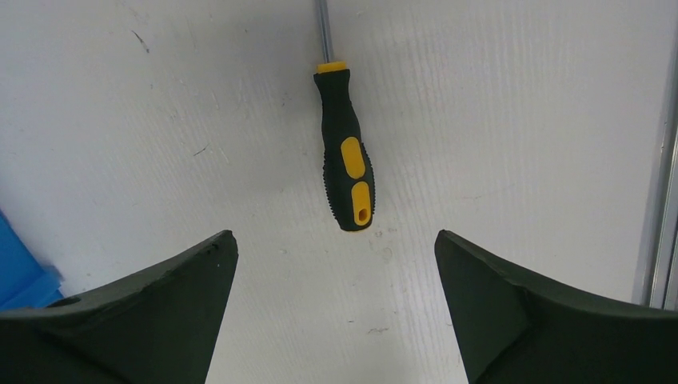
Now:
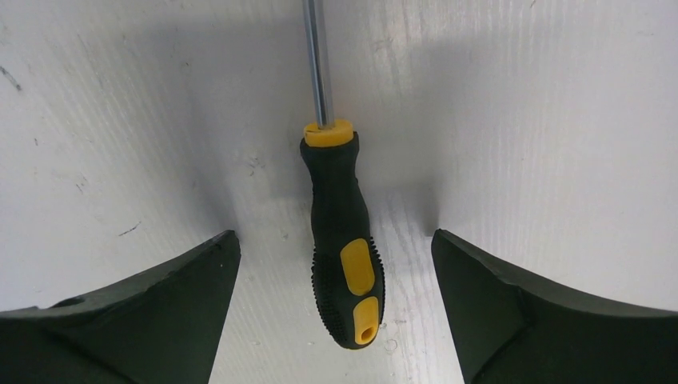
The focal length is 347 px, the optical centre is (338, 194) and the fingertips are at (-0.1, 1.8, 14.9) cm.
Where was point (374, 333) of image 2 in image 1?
[369, 216]
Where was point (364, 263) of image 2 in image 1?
[357, 155]
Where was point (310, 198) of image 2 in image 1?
[321, 114]
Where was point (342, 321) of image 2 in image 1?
[344, 201]
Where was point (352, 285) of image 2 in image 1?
[349, 170]
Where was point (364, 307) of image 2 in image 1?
[359, 189]
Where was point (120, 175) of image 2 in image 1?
[199, 108]
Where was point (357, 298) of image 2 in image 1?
[354, 181]
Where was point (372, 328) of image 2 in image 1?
[366, 210]
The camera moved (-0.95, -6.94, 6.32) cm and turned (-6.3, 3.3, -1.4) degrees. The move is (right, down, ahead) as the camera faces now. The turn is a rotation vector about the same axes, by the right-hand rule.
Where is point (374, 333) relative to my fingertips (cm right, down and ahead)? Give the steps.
Same point in image 1: (369, 216)
Lens distortion: small
Corrected for the turn = (369, 216) rotated by (6.3, -3.3, 1.4) degrees = (349, 178)
Disparity in y = 178 - 333 = -155 px
Pixels from centre = 178 - 194 = -16 px
Depth = (focal length · move down - pixels from centre · move ahead) / disparity = (347 · (-6.94) - (-16) · 6.32) / (-155) = (-2408.18 - (-101.12)) / (-155) = -2307.06 / (-155) = 14.9 cm
Right of the camera = (x - centre x) · depth / focal length = (374 - 338) · 14.9 / 347 = 1.5 cm
Down from the camera = (y - centre y) · depth / focal length = (333 - 194) · 14.9 / 347 = 6.0 cm
From the fingertips = (right, down, depth) - fingertips = (1.5, 6.0, 14.9) - (-0.1, 1.8, 14.9) = (1.6, 4.2, 0.0) cm
Would closing now pinch that exact spot? no
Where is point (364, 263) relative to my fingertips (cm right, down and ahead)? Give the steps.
Same point in image 1: (357, 155)
Lens distortion: small
Corrected for the turn = (357, 155) rotated by (6.3, -3.3, 1.4) degrees = (339, 116)
Disparity in y = 116 - 263 = -147 px
Pixels from centre = 116 - 194 = -78 px
Depth = (focal length · move down - pixels from centre · move ahead) / disparity = (347 · (-6.94) - (-78) · 6.32) / (-147) = (-2408.18 - (-492.96)) / (-147) = -1915.22 / (-147) = 13.0 cm
Right of the camera = (x - centre x) · depth / focal length = (364 - 338) · 13.0 / 347 = 1.0 cm
Down from the camera = (y - centre y) · depth / focal length = (263 - 194) · 13.0 / 347 = 2.6 cm
From the fingertips = (right, down, depth) - fingertips = (1.0, 2.6, 13.0) - (-0.1, 1.8, 14.9) = (1.1, 0.8, -1.9) cm
Would closing now pinch that exact spot? yes
